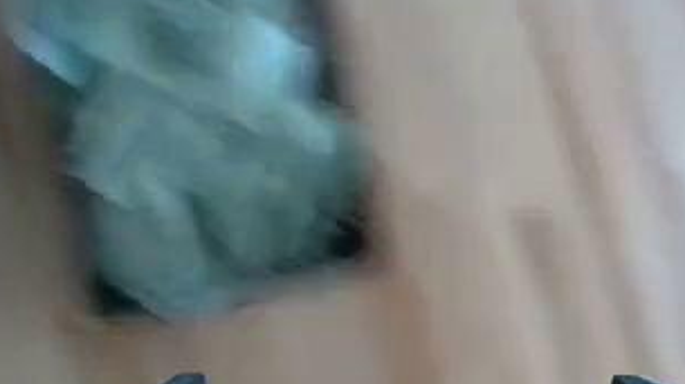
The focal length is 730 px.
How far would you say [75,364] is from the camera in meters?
0.292

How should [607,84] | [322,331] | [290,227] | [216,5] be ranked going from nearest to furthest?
1. [216,5]
2. [290,227]
3. [322,331]
4. [607,84]

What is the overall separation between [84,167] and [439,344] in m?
0.185

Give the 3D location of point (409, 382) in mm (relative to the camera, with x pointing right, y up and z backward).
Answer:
(32, -91, -341)

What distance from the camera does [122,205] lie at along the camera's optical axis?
0.851 ft

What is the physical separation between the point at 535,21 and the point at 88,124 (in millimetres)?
239

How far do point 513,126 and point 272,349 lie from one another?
0.544 ft

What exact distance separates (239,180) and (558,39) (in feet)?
0.663

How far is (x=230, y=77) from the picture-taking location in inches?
10.61

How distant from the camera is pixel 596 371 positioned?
378mm

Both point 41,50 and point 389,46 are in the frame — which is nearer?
point 41,50

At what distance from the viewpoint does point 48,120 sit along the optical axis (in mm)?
301

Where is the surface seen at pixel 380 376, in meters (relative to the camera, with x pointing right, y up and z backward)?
(0.018, -0.087, -0.337)

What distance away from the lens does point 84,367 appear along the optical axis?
0.961ft

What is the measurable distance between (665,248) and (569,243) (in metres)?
0.065

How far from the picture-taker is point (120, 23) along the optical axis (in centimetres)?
25.6

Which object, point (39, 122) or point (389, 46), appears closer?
point (39, 122)

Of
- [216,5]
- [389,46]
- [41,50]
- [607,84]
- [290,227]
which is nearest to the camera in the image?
[41,50]

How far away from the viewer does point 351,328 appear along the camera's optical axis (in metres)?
0.335

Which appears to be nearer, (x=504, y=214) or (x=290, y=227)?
(x=290, y=227)

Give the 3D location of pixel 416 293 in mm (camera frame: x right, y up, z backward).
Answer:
(36, -49, -348)

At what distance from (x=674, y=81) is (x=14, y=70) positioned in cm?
33.9

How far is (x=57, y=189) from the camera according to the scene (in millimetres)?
299
